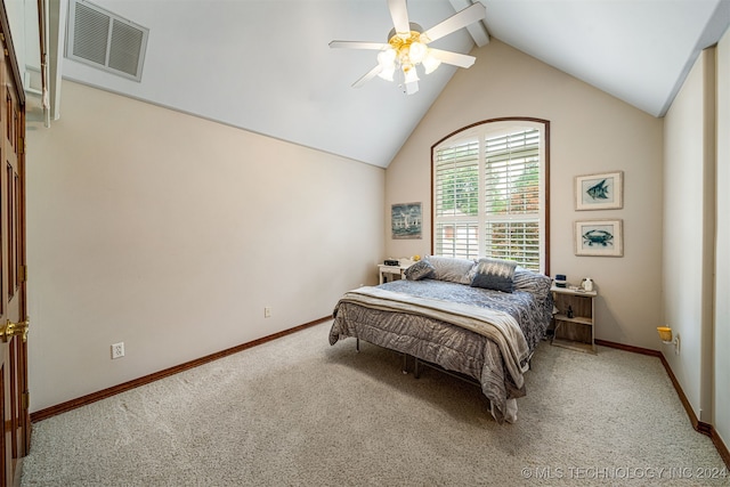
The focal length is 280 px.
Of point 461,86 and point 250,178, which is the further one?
point 461,86

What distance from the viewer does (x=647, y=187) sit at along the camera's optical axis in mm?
2828

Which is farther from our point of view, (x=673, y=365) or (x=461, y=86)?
(x=461, y=86)

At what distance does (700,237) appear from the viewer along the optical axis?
5.86 feet

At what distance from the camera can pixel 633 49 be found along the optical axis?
2.04m

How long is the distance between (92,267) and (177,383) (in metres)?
1.14

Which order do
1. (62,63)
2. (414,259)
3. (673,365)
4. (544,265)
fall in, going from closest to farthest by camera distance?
(62,63)
(673,365)
(544,265)
(414,259)

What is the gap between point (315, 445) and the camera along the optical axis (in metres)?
1.70

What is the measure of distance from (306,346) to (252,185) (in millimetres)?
1878

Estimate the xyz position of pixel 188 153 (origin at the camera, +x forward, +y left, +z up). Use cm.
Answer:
(266, 166, 85)

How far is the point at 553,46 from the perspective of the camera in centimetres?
279

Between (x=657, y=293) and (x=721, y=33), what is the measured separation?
2.26 metres

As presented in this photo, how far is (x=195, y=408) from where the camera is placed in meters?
2.06

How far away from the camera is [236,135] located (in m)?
3.00

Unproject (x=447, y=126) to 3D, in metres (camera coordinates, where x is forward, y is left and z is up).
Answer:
(4.17, -1.22, 1.73)

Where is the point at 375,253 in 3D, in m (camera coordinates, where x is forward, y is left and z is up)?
(4.88, -0.19, -0.18)

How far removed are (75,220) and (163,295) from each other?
842mm

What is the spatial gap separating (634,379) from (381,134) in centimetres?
391

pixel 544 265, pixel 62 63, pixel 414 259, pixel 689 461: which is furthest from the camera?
pixel 414 259

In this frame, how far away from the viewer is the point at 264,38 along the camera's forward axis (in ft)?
8.13

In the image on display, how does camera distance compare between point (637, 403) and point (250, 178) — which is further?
point (250, 178)

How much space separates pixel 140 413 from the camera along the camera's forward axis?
2012 millimetres

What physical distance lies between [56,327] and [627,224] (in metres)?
5.08
